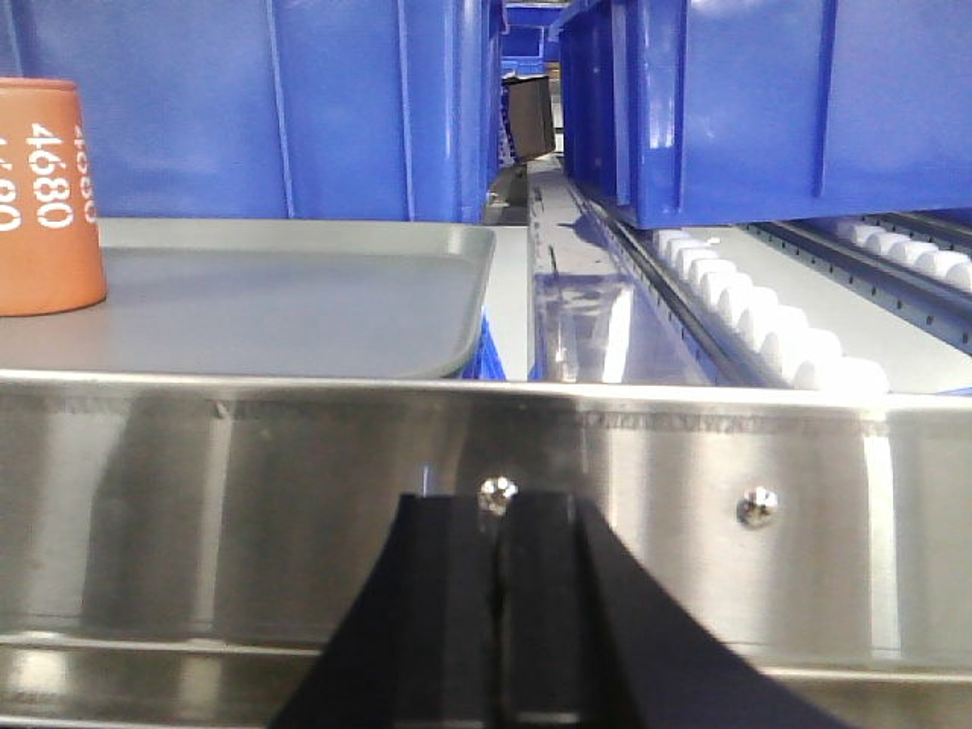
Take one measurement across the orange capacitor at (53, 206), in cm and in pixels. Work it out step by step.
Real size ≈ 8.4 cm
Opposite edges: (53, 79), (53, 313)
Size in the image = 313 - 79 = 234 px
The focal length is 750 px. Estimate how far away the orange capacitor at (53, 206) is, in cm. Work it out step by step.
Distance from the camera = focal length · real size / size in the image = 750 · 8.4 / 234 = 26.9 cm
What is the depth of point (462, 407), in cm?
13.6
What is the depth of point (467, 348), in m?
0.27
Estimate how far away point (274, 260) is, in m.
0.39
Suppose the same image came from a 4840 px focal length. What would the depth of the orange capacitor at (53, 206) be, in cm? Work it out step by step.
Distance from the camera = focal length · real size / size in the image = 4840 · 8.4 / 234 = 173.7 cm
